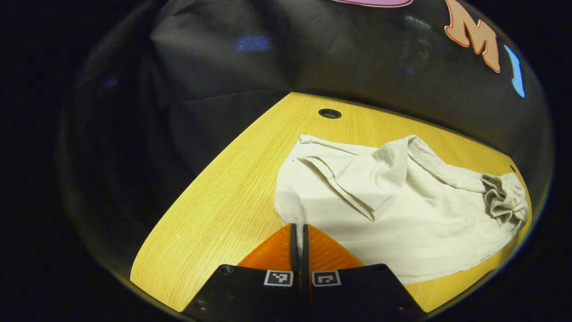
Prompt: How far off is the wooden table near (219, 203) from whoever took this picture? Report lengths in centimetres. Return JSON.
Response: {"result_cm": 17.9}

Prompt: For the log: distance between pixel (195, 76) and the wooden table near (219, 203)? Report lengths in centimetres. Return JSON.
Response: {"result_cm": 43.3}

Prompt: What's the depth of pixel (237, 160) in this frame? Report lengths in centimetres. Return JSON.
Response: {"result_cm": 24.1}

Prompt: what is distance of pixel (255, 101) to the camera
Report lengths in centimetres. Return JSON.
Response: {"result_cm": 47.0}

